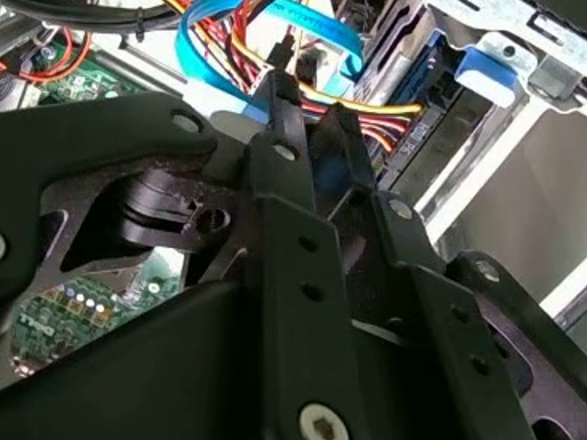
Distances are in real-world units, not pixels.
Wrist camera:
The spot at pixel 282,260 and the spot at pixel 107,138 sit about 3.3 cm from each other.
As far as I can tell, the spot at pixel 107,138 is 9.4 cm from the camera.
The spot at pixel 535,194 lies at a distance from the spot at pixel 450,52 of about 13.2 cm.
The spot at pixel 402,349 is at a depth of 9.5 cm.
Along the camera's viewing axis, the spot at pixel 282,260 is 8.7 cm out.
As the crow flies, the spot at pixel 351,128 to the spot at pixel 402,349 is 7.1 cm.
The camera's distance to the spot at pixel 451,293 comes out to 10.2 cm.
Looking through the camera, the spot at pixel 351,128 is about 15.3 cm away.
